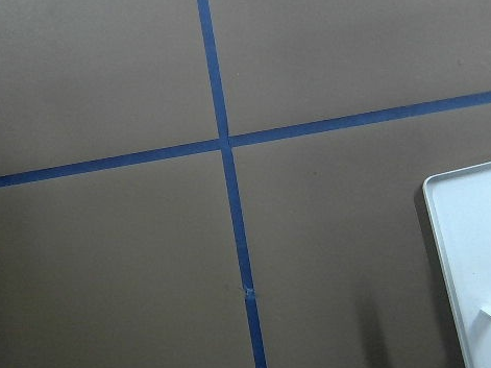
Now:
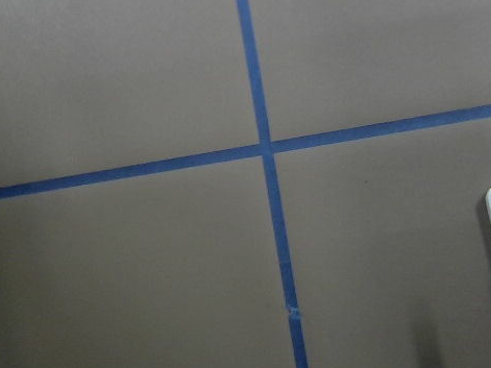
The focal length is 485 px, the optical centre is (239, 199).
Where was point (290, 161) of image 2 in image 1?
[246, 154]
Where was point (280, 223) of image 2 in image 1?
[238, 211]
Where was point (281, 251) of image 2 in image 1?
[239, 237]
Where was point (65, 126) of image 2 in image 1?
[42, 122]
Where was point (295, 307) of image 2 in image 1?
[251, 288]
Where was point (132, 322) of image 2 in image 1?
[104, 302]
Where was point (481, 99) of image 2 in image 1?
[418, 98]
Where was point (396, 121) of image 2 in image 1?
[342, 118]
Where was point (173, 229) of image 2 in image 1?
[141, 217]
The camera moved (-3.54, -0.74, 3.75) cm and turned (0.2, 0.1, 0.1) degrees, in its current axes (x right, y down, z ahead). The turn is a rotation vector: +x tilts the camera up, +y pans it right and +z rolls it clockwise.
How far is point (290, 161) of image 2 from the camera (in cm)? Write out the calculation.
Same point in image 1: (246, 154)
Lens distortion: small
Corrected for the turn = (246, 154) rotated by (-0.2, -0.1, -0.1) degrees = (245, 156)
Shift in x = 245 - 290 = -45 px
Pixels from centre = 245 - 239 = 6 px
Depth = (focal length · move right - pixels from centre · move ahead) / shift = (485 · (-3.54) - 6 · 3.75) / (-45) = (-1716.9 - 22.5) / (-45) = -1739.4 / (-45) = 38.7 cm
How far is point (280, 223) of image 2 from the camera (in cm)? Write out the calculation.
Same point in image 1: (238, 211)
Lens distortion: small
Corrected for the turn = (238, 211) rotated by (-0.2, -0.1, -0.1) degrees = (237, 213)
Shift in x = 237 - 280 = -43 px
Pixels from centre = 237 - 239 = -2 px
Depth = (focal length · move right - pixels from centre · move ahead) / shift = (485 · (-3.54) - (-2) · 3.75) / (-43) = (-1716.9 - (-7.5)) / (-43) = -1709.4 / (-43) = 39.8 cm
